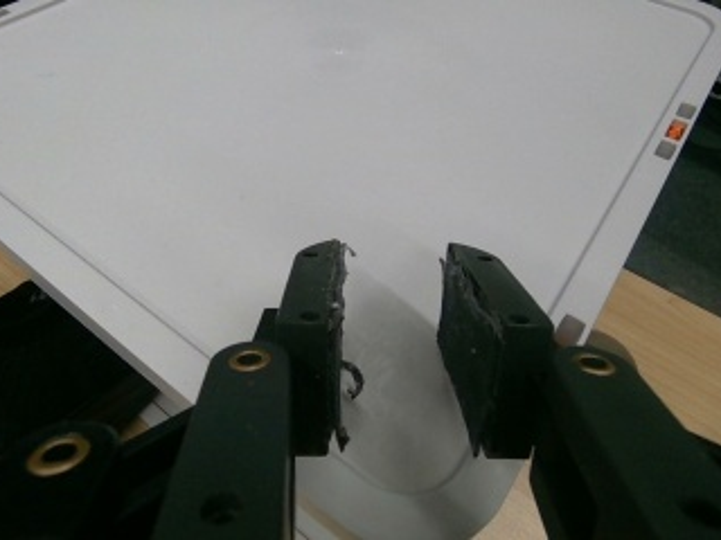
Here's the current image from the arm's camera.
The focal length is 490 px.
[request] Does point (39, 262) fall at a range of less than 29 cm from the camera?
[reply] yes
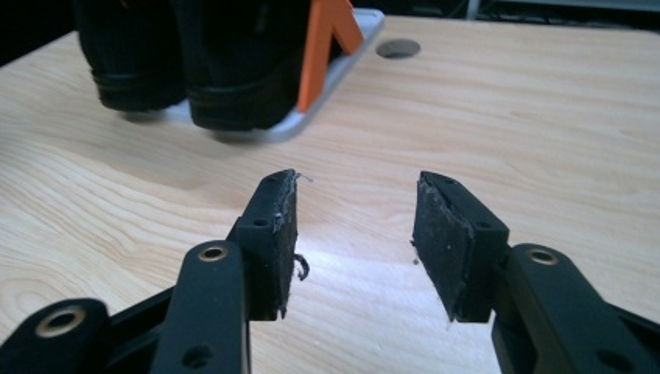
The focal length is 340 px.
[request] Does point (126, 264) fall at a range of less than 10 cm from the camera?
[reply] no
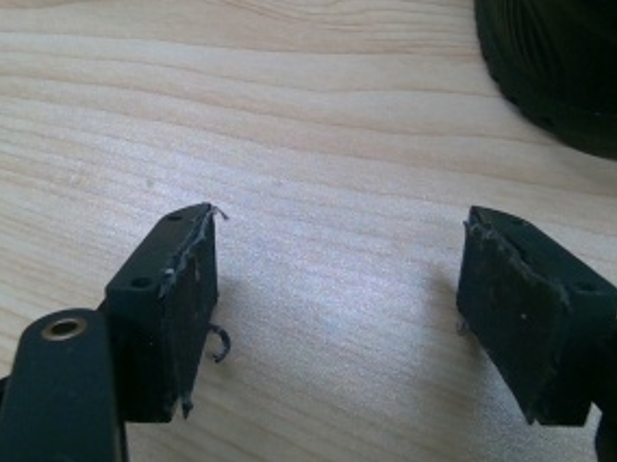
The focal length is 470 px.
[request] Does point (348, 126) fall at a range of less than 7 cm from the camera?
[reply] no
